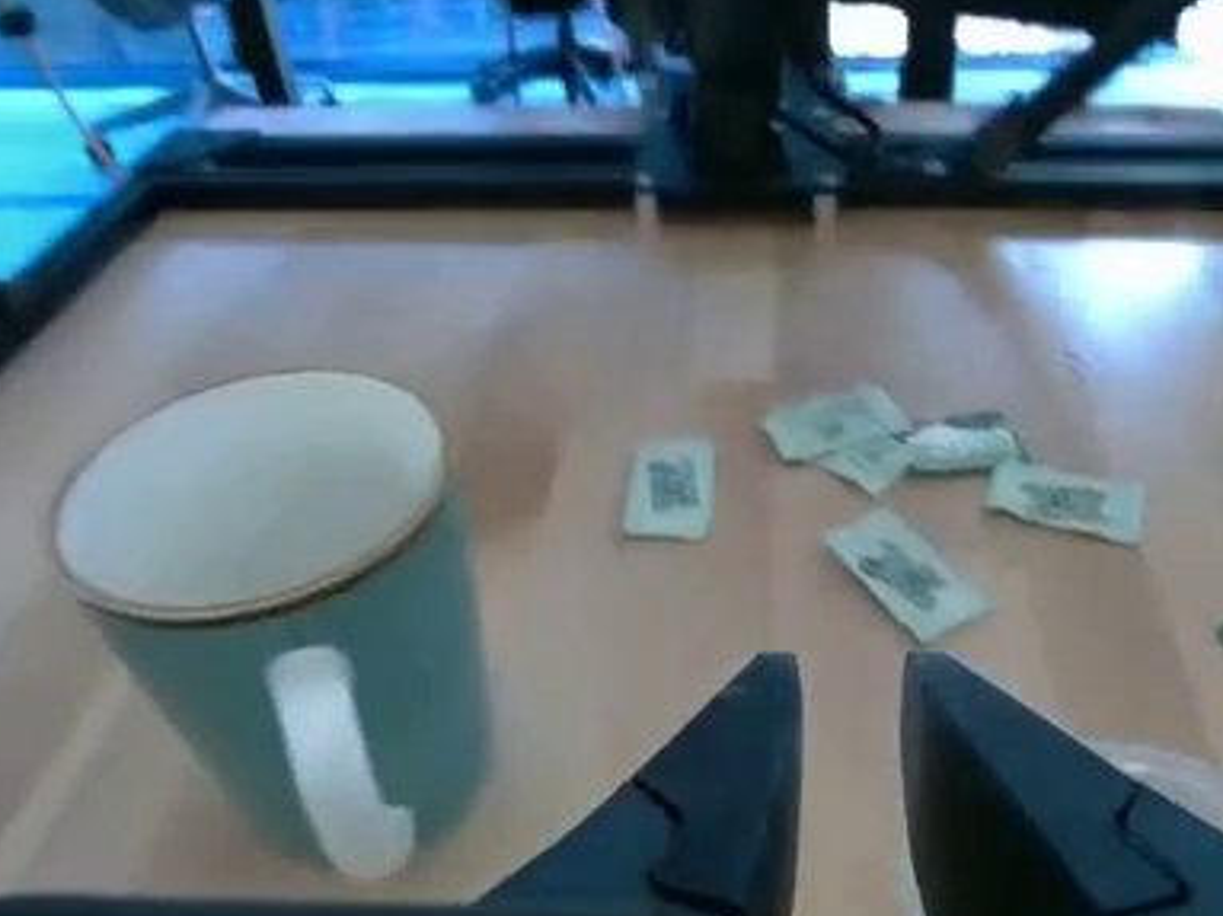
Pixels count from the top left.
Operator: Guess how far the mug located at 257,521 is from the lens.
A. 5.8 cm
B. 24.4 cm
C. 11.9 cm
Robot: B.
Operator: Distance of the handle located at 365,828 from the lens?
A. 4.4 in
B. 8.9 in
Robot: B.
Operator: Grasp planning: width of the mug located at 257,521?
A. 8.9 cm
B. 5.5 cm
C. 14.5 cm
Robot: A.
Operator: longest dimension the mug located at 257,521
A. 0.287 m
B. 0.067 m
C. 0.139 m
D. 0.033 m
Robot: C.
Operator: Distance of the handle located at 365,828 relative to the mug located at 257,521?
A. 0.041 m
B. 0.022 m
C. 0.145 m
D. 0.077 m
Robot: D.
